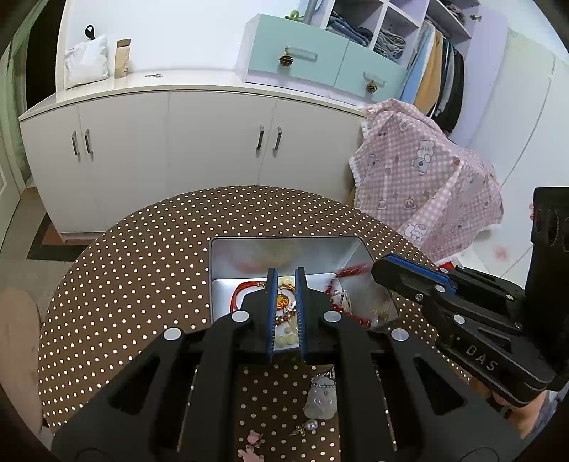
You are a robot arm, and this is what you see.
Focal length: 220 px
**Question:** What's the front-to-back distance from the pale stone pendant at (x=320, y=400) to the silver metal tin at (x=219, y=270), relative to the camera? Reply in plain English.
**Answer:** The front-to-back separation from the pale stone pendant at (x=320, y=400) back to the silver metal tin at (x=219, y=270) is 5.8 cm.

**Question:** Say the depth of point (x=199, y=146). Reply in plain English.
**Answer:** As far as I can tell, point (x=199, y=146) is 72.2 cm from the camera.

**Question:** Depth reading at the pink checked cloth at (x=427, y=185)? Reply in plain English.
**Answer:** The estimated depth of the pink checked cloth at (x=427, y=185) from the camera is 64.8 cm.

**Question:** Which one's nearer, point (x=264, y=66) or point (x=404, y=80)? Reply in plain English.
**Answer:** Measured from the camera, the closer of point (x=264, y=66) and point (x=404, y=80) is point (x=264, y=66).

